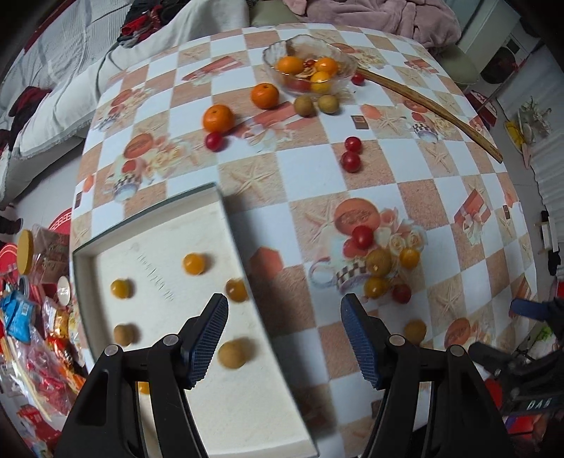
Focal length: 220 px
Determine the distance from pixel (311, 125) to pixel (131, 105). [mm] About 314 millimeters apart.
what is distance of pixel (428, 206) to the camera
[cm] 22.3 centimeters.
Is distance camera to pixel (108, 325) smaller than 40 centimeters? yes
